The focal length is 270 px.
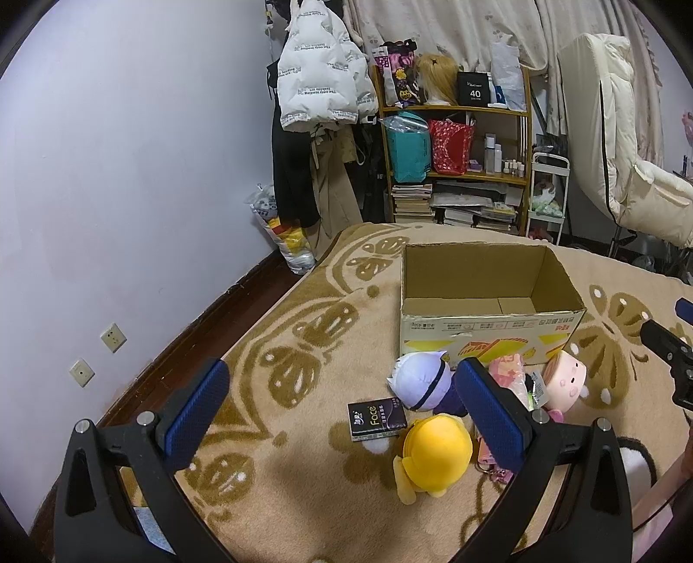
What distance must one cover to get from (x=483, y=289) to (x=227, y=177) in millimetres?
1132

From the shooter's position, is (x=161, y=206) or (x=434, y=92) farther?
(x=434, y=92)

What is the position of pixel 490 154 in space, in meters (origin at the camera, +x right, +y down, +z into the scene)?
(0.695, -0.602, 1.015)

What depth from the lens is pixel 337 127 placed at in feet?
3.37

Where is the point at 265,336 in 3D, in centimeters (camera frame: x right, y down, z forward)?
(-13.6, 9.5, 45.0)

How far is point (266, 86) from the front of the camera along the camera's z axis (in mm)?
1096

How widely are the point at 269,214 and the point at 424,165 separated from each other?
2.457 feet

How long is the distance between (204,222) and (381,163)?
88.8cm

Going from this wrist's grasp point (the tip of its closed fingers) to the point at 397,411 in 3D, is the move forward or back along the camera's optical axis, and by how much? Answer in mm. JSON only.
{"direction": "forward", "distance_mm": 149}

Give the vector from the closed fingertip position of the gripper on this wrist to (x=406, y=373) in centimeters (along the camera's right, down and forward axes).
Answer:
(7.3, 6.9, 15.8)

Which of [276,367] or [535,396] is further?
[276,367]

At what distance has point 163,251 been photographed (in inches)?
34.91

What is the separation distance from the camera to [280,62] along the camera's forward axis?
0.73 metres

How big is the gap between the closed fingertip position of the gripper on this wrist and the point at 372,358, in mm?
253

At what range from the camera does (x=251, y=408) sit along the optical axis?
0.34 metres

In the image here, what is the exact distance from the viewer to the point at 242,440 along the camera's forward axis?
0.959 ft

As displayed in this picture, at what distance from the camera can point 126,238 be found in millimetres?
730

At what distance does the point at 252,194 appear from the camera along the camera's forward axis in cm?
119.5

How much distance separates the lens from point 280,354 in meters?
0.40

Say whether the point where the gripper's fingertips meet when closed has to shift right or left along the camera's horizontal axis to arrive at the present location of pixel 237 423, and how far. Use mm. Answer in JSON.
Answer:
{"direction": "left", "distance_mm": 145}

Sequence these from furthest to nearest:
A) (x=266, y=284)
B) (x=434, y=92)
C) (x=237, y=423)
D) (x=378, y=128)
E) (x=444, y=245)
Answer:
(x=266, y=284)
(x=378, y=128)
(x=434, y=92)
(x=444, y=245)
(x=237, y=423)

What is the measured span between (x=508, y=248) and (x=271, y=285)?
48.84 inches

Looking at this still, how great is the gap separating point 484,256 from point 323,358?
288 millimetres

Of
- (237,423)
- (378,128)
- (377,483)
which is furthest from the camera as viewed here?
(378,128)

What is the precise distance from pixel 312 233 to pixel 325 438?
1.10m

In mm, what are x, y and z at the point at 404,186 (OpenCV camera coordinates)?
(293, -455, 1179)

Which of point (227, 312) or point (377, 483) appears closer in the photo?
point (377, 483)
